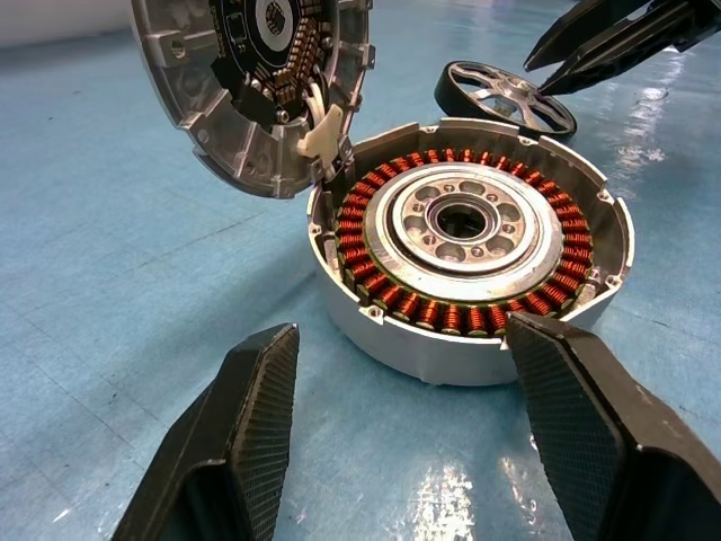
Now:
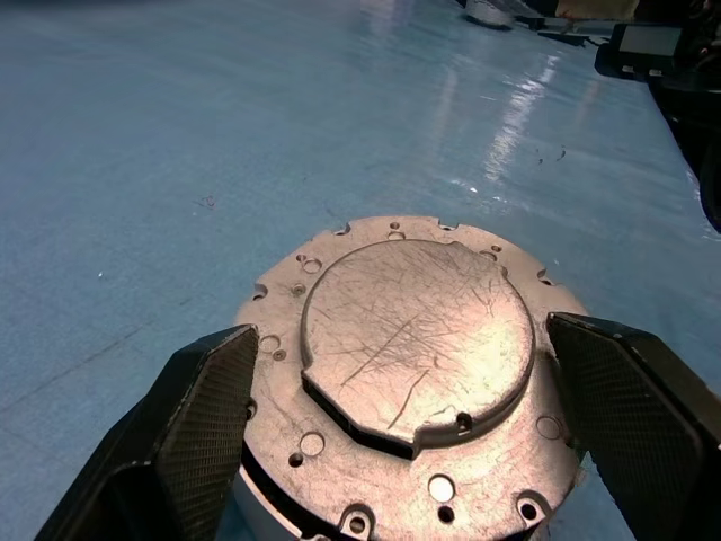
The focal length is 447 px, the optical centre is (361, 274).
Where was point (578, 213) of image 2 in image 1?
[674, 140]
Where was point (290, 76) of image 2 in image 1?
[386, 56]
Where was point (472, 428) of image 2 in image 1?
moved
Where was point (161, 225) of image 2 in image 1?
hidden
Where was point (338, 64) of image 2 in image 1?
[432, 44]
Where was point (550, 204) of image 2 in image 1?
[641, 134]
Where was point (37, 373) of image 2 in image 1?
[186, 237]
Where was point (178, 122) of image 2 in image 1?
hidden
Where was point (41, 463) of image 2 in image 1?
[188, 282]
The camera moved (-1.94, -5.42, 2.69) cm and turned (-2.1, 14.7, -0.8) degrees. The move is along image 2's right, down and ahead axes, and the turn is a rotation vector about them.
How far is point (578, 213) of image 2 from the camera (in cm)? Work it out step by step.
Match in image 1: (674, 140)
Lens distortion: small
Without the rotation = (674, 140) rotated by (2.1, -14.7, 0.8) degrees = (530, 143)
Disparity in y = 143 - 213 = -70 px
Pixels from centre = 143 - 274 = -131 px
Depth = (focal length * move down - pixels from centre * move ahead) / disparity = (447 * (-5.42) - (-131) * 2.69) / (-70) = (-2422.74 - (-352.39)) / (-70) = -2070.35 / (-70) = 29.6 cm
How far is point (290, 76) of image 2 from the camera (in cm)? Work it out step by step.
Match in image 1: (386, 56)
Lens distortion: small
Without the rotation = (386, 56) rotated by (2.1, -14.7, 0.8) degrees = (273, 31)
Disparity in y = 31 - 76 = -45 px
Pixels from centre = 31 - 274 = -243 px
Depth = (focal length * move down - pixels from centre * move ahead) / disparity = (447 * (-5.42) - (-243) * 2.69) / (-45) = (-2422.74 - (-653.67)) / (-45) = -1769.07 / (-45) = 39.3 cm
